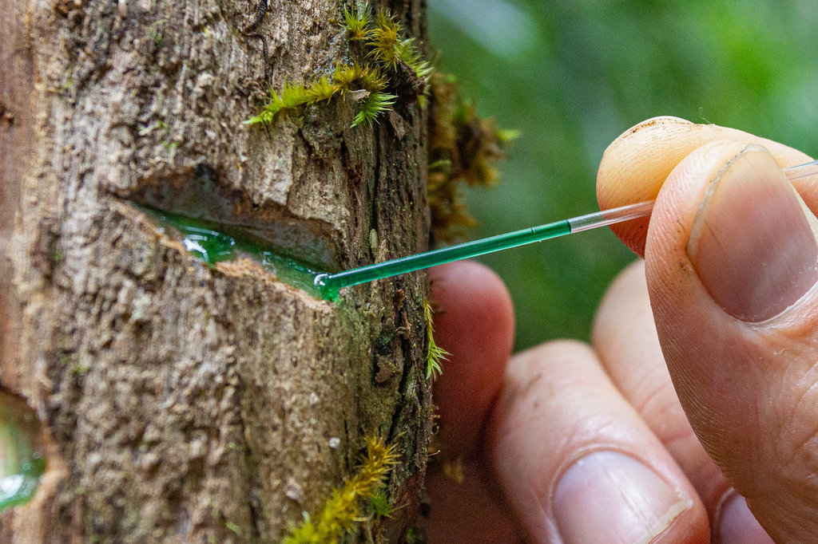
Does the camera see the green sap drip at x=233, y=249 from a shorter distance than the yellow-green moss clump at x=458, y=156? Reply YES or NO.
YES
I want to know how far pixel x=18, y=79 is from the camera. [mm]
67 millimetres
How far is the green sap drip at x=233, y=249 from pixel x=18, y=79? [mm]
28 millimetres
How far are the yellow-green moss clump at x=458, y=156 and pixel x=59, y=92 from each other? [mm]
65 millimetres
Camera-to-pixel x=363, y=22 range? [mm]
73 millimetres
How far is pixel x=339, y=13 from where the picture was taken? [mm]
72 millimetres
